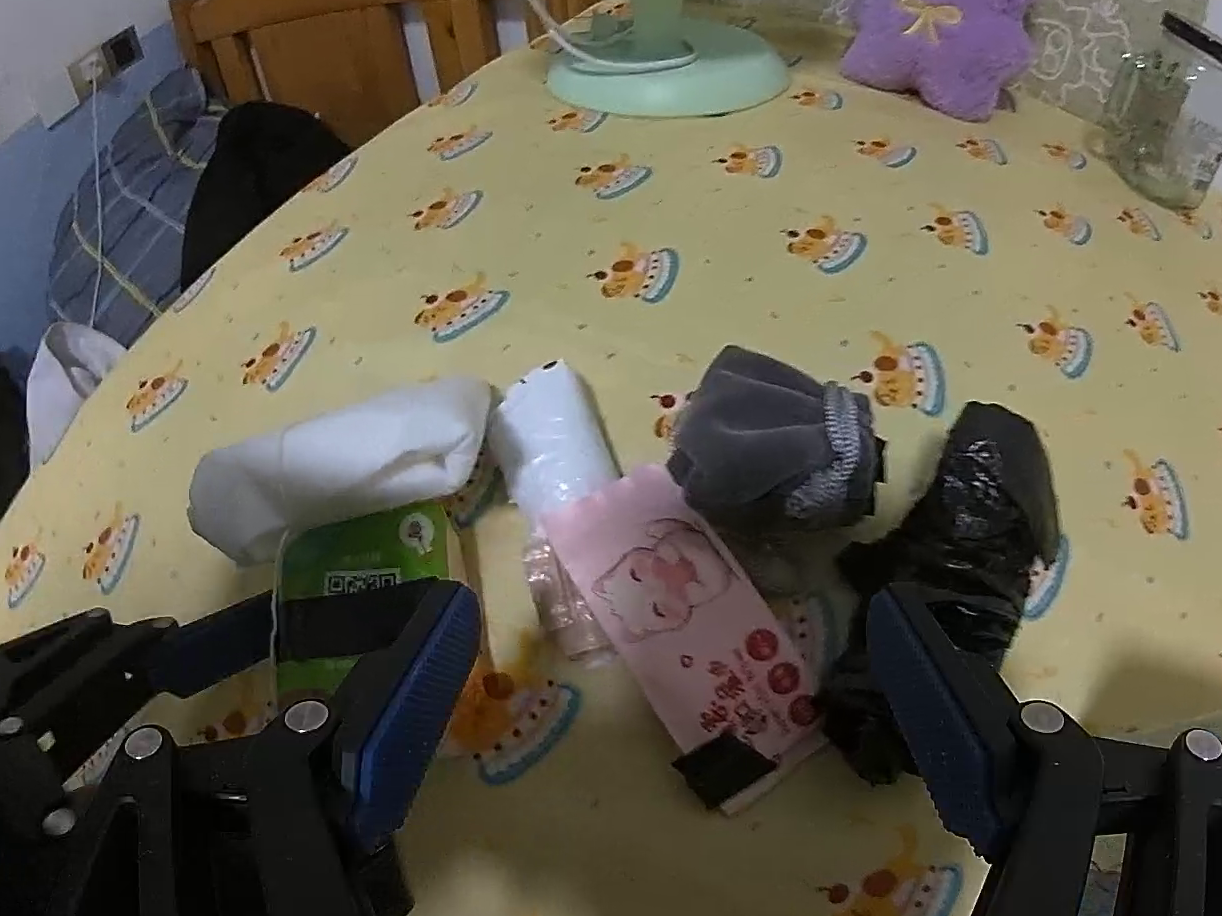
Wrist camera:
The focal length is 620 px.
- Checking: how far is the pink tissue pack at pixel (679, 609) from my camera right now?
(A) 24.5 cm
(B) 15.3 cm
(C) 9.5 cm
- (B) 15.3 cm
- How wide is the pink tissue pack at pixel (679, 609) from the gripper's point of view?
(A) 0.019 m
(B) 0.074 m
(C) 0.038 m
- (C) 0.038 m
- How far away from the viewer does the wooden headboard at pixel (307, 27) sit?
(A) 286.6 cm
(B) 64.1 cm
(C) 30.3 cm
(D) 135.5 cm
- (B) 64.1 cm
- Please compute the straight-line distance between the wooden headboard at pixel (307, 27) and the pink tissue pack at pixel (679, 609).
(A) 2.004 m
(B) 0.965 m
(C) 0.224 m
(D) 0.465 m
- (B) 0.965 m
